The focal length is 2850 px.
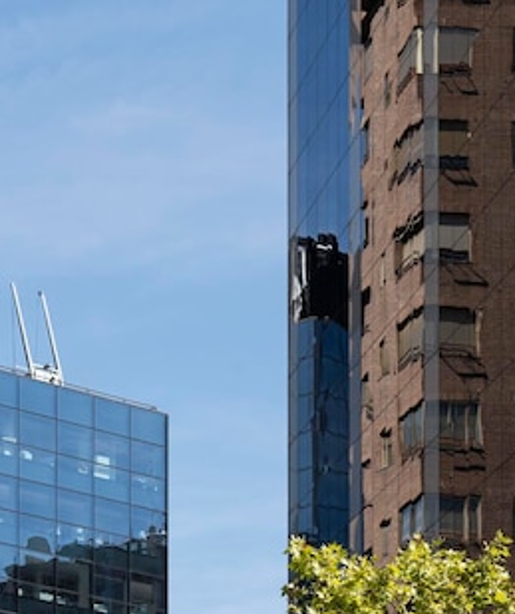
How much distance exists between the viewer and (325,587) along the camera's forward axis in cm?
5212

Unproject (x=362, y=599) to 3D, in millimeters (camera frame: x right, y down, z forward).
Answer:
(1901, 5274, 51445)

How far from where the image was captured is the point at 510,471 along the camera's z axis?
75600mm

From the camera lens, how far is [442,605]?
51.2m

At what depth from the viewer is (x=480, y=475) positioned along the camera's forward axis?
79.0 m

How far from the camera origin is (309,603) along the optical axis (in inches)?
2104

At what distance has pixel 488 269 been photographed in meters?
78.8

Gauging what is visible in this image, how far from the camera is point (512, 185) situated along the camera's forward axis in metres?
76.2

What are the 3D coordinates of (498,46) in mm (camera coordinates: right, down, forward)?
(6633, -7181, 78459)

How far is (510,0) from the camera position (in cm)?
7720

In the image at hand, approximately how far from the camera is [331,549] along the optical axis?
173 feet

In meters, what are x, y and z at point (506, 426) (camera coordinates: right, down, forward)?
(6.67, 3.20, 76.52)
